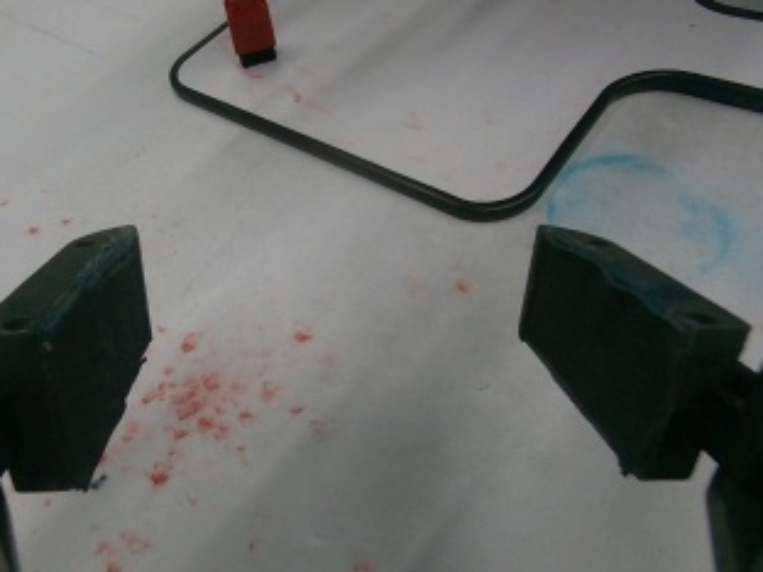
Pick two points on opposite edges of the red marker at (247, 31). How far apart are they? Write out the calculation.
Physical span ~ 1.5 cm
Edge pixels: (233, 34), (271, 27)
Span in pixels = sqrt((271 - 233)**2 + (34 - 27)**2) = 39 px
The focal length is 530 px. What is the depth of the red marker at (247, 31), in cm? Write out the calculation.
Distance = focal length * physical span / span in pixels = 530 * 1.5 / 39 = 20.4 cm
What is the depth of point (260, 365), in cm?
14.3
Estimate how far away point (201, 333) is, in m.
0.152
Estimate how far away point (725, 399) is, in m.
0.072
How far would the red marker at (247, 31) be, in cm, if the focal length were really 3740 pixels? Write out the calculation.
Distance = focal length * physical span / span in pixels = 3740 * 1.5 / 39 = 143.8 cm
